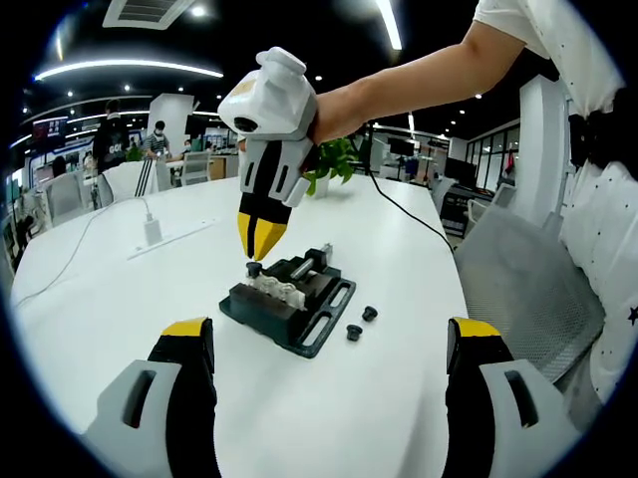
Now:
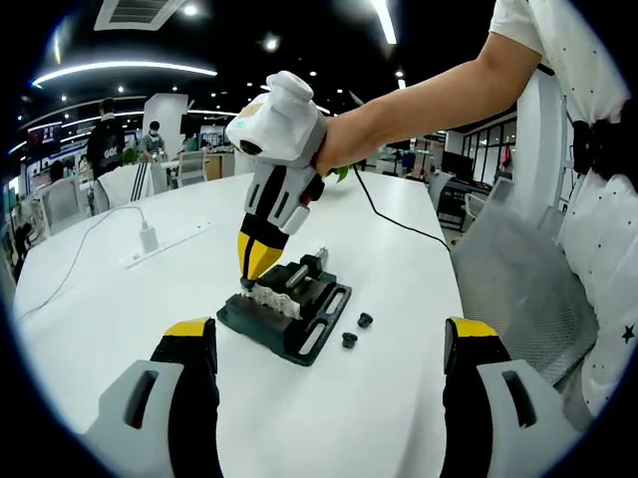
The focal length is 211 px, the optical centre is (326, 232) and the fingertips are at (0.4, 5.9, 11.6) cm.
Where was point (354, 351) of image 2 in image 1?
[358, 344]
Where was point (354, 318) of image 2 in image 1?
[358, 311]
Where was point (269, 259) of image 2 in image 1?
[275, 235]
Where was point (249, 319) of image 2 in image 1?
[253, 308]
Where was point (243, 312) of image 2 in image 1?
[247, 301]
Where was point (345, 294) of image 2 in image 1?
[349, 289]
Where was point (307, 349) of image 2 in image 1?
[311, 340]
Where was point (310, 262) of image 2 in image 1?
[315, 256]
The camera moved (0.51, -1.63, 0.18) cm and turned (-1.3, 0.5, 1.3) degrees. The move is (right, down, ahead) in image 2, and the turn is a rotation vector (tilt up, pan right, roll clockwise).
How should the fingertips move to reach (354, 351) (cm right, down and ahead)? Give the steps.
Match in image 1: (358, 344)
Lens distortion: too large to triangulate
Estimated depth ~ 21.6 cm
Right of the camera ~ 3.2 cm
Down from the camera ~ 13.9 cm
From the fingertips = (right, down, depth) - fingertips = (3.2, 13.9, 21.6) - (0.4, 5.9, 11.6) = (2.8, 8.0, 10.0) cm
Would the fingertips close on that exact spot? no
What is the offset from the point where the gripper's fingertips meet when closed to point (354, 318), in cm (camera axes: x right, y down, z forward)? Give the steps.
Match in image 1: (358, 311)
Lens distortion: too large to triangulate
Estimated depth ~ 26.8 cm
Right of the camera ~ 3.8 cm
Down from the camera ~ 11.7 cm
From the fingertips = (right, down, depth) - fingertips = (3.8, 11.7, 26.8) - (0.4, 5.9, 11.6) = (3.4, 5.8, 15.2) cm
Would the fingertips close on that exact spot? no
